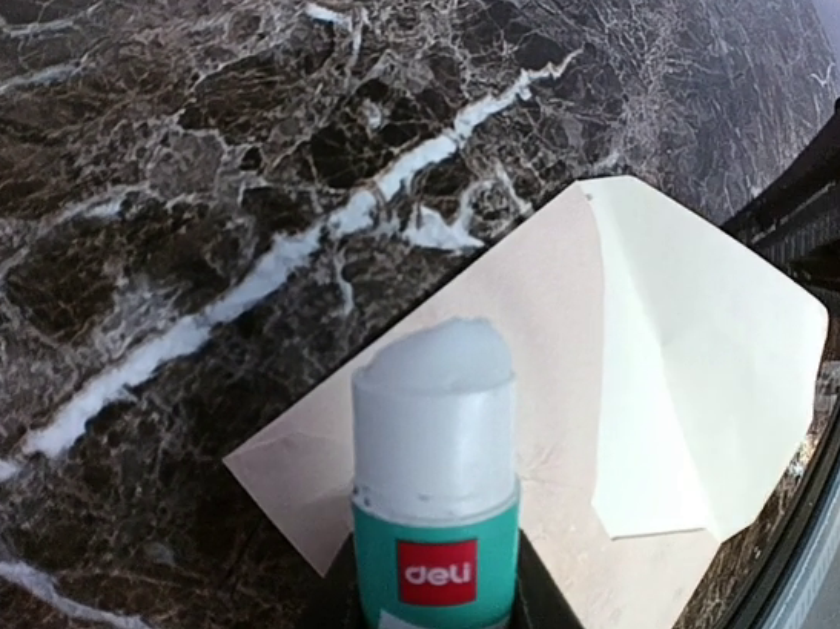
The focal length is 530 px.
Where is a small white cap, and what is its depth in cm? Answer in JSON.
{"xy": [432, 399], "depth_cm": 5.7}
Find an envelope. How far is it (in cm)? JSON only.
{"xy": [668, 350], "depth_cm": 14.6}
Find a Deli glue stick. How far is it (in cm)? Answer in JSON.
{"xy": [435, 488], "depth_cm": 5.7}
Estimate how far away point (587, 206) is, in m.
0.143
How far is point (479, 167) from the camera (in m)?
0.124
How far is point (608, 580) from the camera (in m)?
0.129
